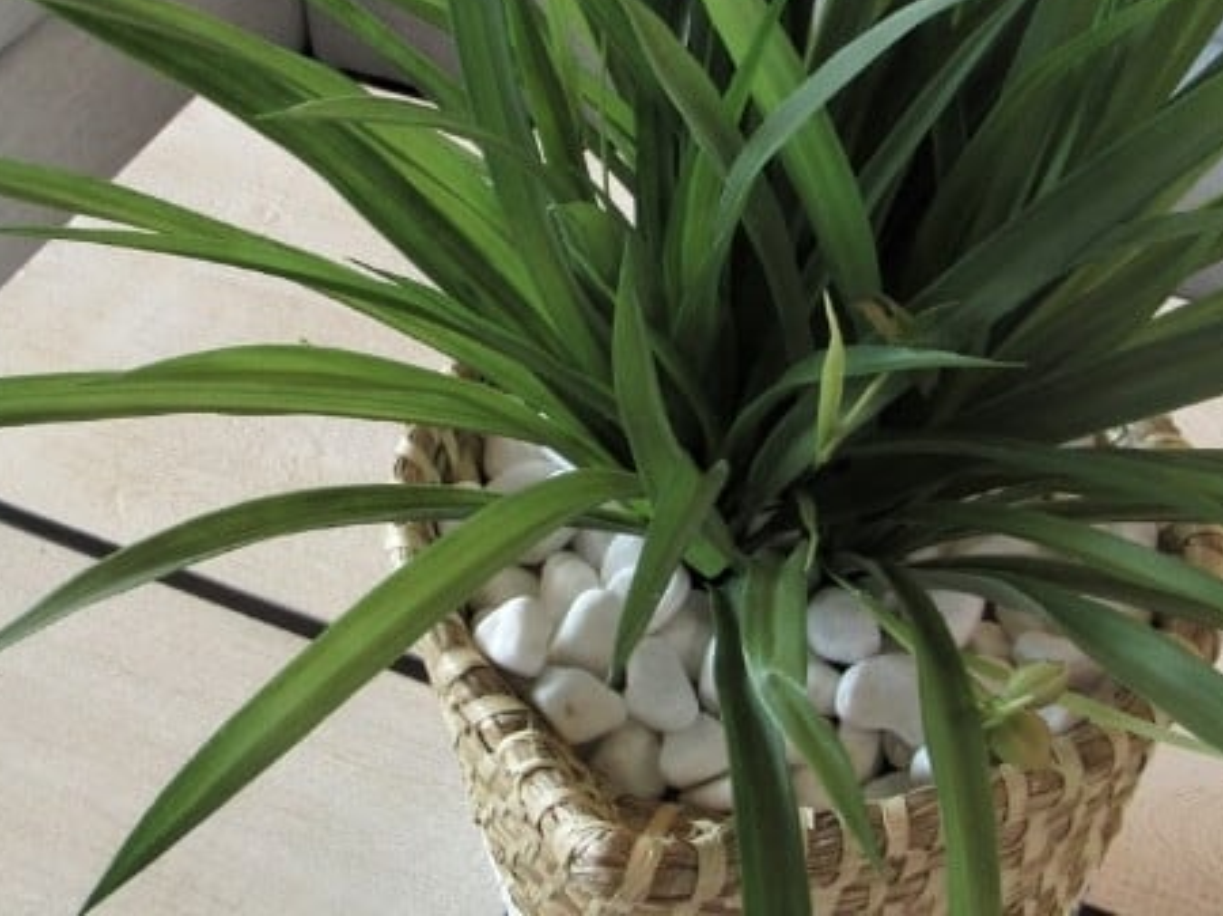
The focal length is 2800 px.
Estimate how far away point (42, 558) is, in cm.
104.8
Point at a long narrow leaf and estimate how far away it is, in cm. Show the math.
Location: (357, 656)
Edges: (85, 901), (612, 471)
Size in pixels = √((612 - 85)² + (901 - 471)²) = 680 px
Physical size ≈ 17.4 cm
Distance from the camera = focal length × physical size / size in pixels = 2800 × 17.4 / 680 = 71.6 cm
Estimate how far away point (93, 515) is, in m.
1.068
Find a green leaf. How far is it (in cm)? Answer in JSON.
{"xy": [186, 555], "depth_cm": 73.5}
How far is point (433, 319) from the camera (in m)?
0.802
